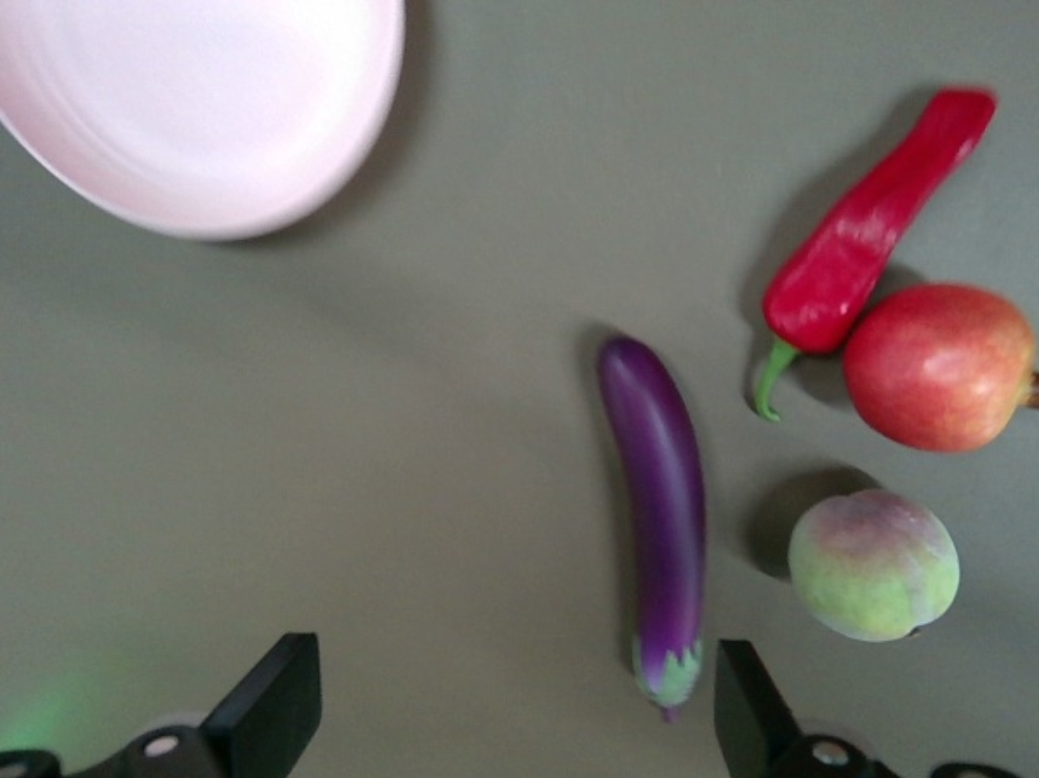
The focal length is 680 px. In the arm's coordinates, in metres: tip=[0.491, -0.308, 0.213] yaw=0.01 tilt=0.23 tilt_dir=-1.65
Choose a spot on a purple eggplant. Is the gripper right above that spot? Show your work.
Purple eggplant: pixel (657, 504)
Where the gripper would land: (550, 414)
Offset right in the picture ≈ 0.056 m
Offset up in the picture ≈ -0.039 m
Picture right, in the arm's axes = (cos(yaw), sin(yaw)) = (cos(0.01), sin(0.01)) = (1.000, 0.010)
Picture up, in the arm's axes = (-sin(yaw), cos(yaw)) = (-0.010, 1.000)
Move = offset right × picture right + offset up × picture up = 0.056 × (1.000, 0.010) + (-0.039) × (-0.010, 1.000) = (0.056, -0.038) m
New position = tip + move = (0.491, -0.308) + (0.056, -0.038) = (0.547, -0.346) m
Distance to move = √(0.056² + (-0.038)²) = 0.068 m
Lined up (within 0.02 m)? 0.068 ≥ 0.02, so no
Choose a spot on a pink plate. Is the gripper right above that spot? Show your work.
Pink plate: pixel (209, 105)
Where the gripper would land: (550, 414)
Offset right in the picture ≈ -0.154 m
Offset up in the picture ≈ 0.158 m
Picture right, in the arm's axes = (cos(yaw), sin(yaw)) = (cos(0.01), sin(0.01)) = (1.000, 0.010)
Picture up, in the arm's axes = (-sin(yaw), cos(yaw)) = (-0.010, 1.000)
Move = offset right × picture right + offset up × picture up = -0.154 × (1.000, 0.010) + 0.158 × (-0.010, 1.000) = (-0.156, 0.156) m
New position = tip + move = (0.491, -0.308) + (-0.156, 0.156) = (0.335, -0.152) m
Distance to move = √((-0.156)² + 0.156²) = 0.221 m
Lined up (within 0.02 m)? 0.221 ≥ 0.02, so no
